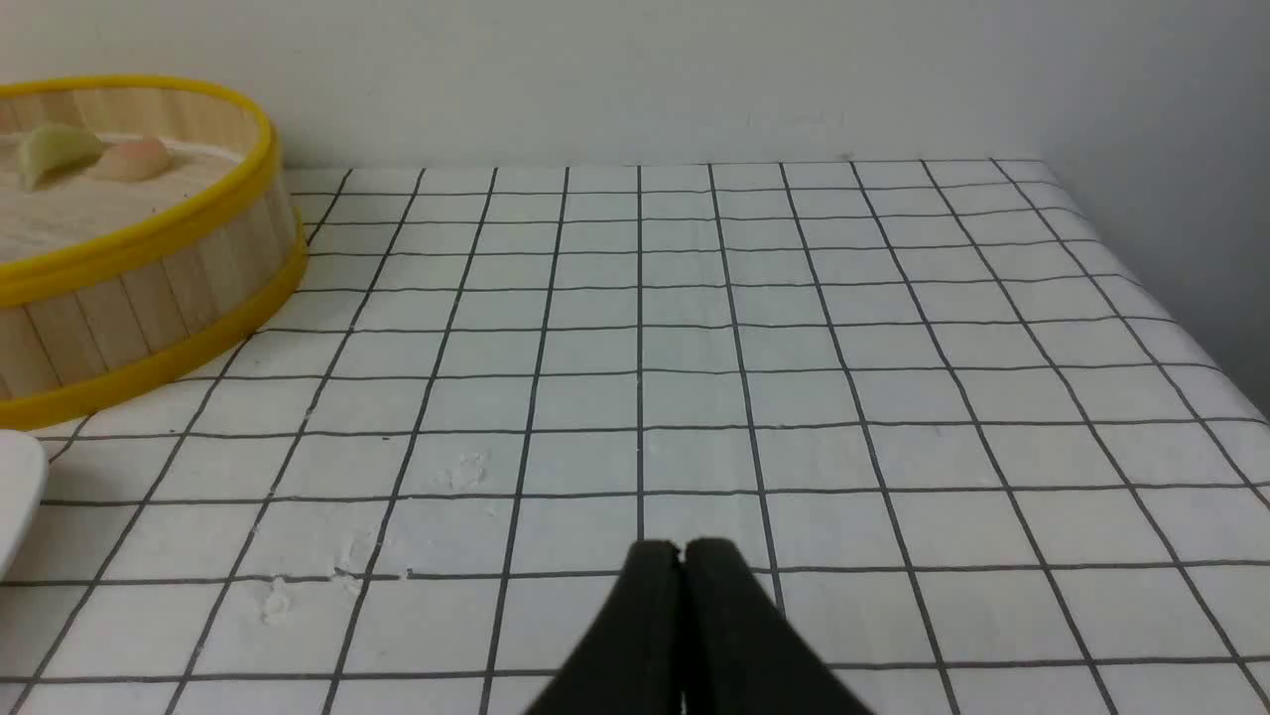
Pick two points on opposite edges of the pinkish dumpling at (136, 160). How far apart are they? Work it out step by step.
True size ≈ 4.3 cm
Endpoints: (89, 171), (167, 153)
Size in pixels = √((167 − 89)² + (171 − 153)²) = 80 px
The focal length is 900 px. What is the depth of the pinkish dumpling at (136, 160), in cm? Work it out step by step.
Distance from the camera = focal length × true size ÷ size in pixels = 900 × 4.3 ÷ 80 = 48.4 cm
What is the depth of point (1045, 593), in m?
0.300
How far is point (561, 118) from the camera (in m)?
0.581
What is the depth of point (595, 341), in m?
0.424
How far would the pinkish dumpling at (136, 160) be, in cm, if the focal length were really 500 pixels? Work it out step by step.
Distance from the camera = focal length × true size ÷ size in pixels = 500 × 4.3 ÷ 80 = 26.9 cm
